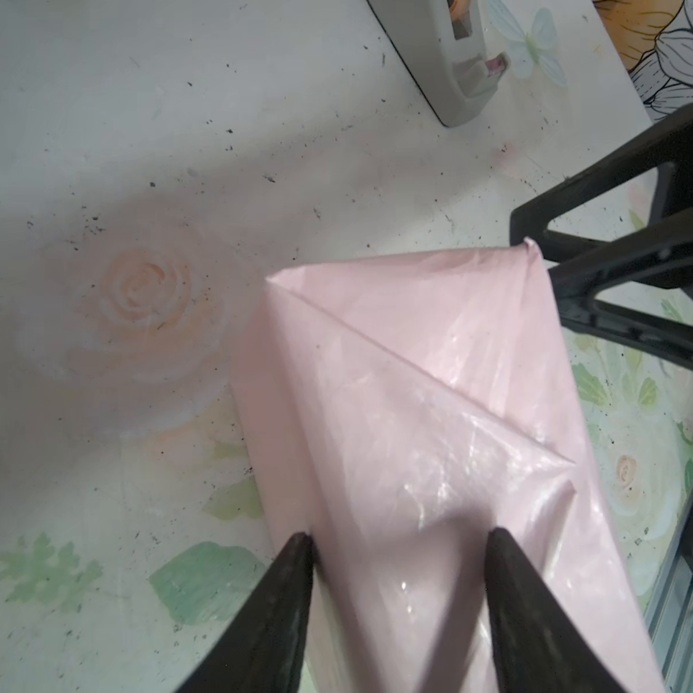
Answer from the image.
After mirroring the image left-to-right, on which side of the gripper, left or right, would the grey tape dispenser seen at (x=453, y=59) sit? left
Hit the grey tape dispenser seen at (x=453, y=59) from its left side, as seen in the image: would it move toward the picture's middle? no
